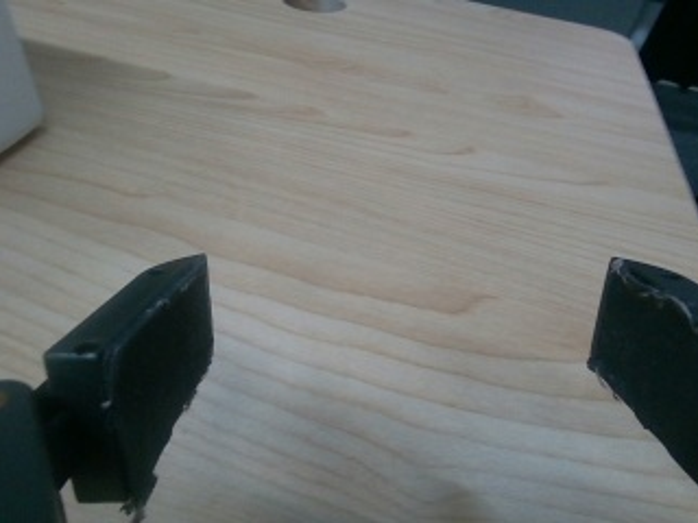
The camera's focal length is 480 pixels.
the depth at the spot at (544, 105)?
28.0 centimeters
Could you check if the spot at (136, 138) is closer to the camera than 13 centimeters? Reply YES or NO.
NO
Which is farther out, the spot at (105, 249) or the spot at (158, 314)?
the spot at (105, 249)
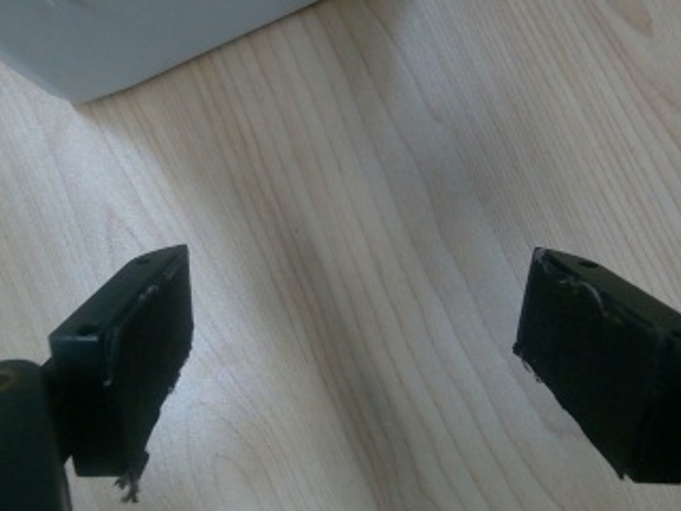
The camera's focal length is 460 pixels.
the depth at the spot at (305, 39)?
17.7 centimeters
Could you check if the box at pixel (124, 41) is closer to the camera than 20 centimeters? Reply YES or NO.
YES
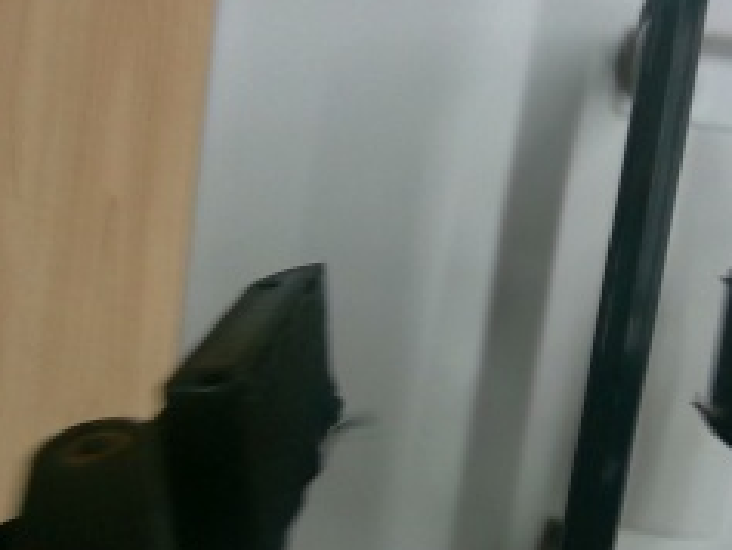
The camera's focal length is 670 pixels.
the depth at the spot at (26, 325)?
33.2 centimeters
Could you check if the spot at (180, 47) is closer to the camera than 10 centimeters? Reply YES or NO.
NO
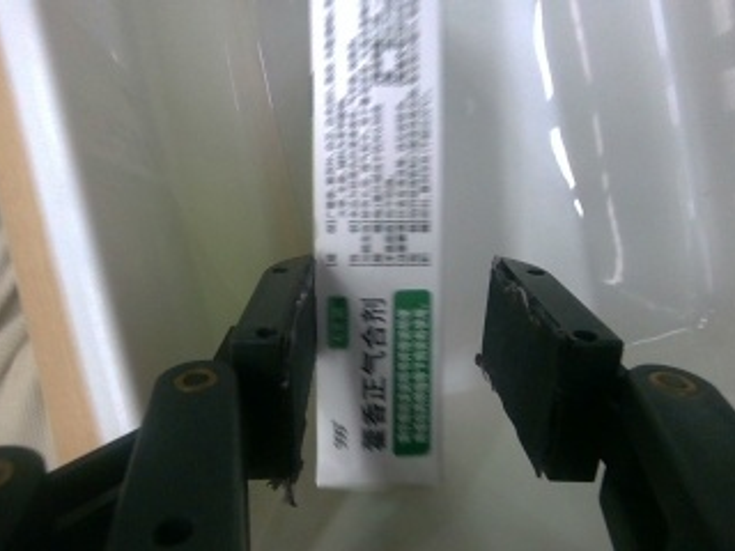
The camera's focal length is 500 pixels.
the depth at the white-and-green medicine box at pixel (380, 285)?
9.6 centimeters
Could you check if the spot at (694, 295) is closer to the camera than 8 centimeters? Reply YES or NO.
NO
